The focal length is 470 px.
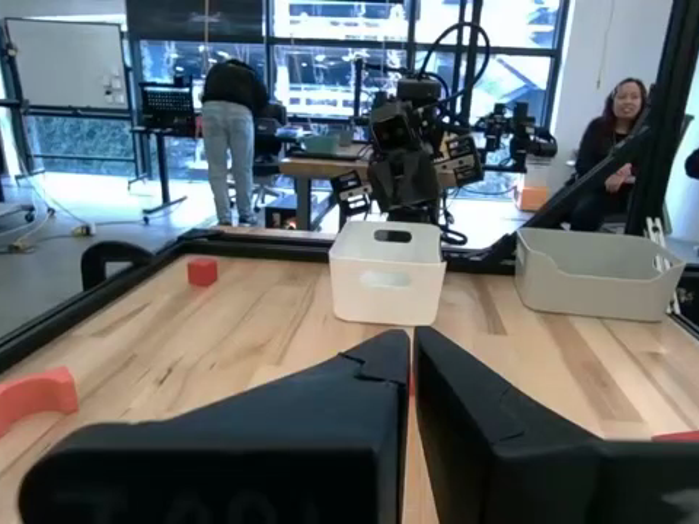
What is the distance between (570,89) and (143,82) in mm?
3510

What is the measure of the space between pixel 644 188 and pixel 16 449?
2.655 feet

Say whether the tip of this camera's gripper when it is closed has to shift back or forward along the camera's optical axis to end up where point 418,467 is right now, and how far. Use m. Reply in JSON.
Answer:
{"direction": "forward", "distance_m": 0.241}

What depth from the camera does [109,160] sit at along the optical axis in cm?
461.2

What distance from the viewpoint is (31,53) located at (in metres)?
4.007

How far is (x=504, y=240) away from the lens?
74.4cm

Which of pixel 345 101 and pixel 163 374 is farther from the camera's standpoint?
pixel 345 101

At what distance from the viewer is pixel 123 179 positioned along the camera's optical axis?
4.720m

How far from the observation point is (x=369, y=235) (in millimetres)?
718

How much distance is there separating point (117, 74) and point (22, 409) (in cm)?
443.0

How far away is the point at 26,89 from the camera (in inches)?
161.97

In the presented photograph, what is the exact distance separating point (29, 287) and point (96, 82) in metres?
2.212

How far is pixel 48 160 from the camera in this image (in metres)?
4.615

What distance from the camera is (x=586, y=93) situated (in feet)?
12.124

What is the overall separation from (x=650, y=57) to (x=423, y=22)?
1.805 meters

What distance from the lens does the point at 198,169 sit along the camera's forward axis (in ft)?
15.385

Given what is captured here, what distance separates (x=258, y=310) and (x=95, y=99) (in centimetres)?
438.7

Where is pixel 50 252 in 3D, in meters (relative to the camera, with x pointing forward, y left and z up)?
(3.309, 2.067, 0.065)

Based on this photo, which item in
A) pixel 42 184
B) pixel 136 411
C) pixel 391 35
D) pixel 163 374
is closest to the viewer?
pixel 136 411

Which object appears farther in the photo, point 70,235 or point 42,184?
point 42,184

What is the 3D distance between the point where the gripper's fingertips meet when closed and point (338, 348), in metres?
0.410

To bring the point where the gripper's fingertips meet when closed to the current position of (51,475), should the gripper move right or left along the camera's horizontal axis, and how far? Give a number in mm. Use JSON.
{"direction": "left", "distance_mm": 36}

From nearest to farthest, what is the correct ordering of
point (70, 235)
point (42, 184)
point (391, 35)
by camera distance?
1. point (70, 235)
2. point (391, 35)
3. point (42, 184)

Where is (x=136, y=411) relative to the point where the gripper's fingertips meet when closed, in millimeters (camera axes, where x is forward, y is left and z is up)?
(288, 192, -105)

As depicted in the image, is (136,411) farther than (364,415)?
Yes

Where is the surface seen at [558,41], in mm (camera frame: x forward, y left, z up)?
(3731, -1687, 1777)

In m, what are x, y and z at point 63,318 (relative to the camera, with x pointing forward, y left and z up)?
(0.528, 0.316, -0.062)
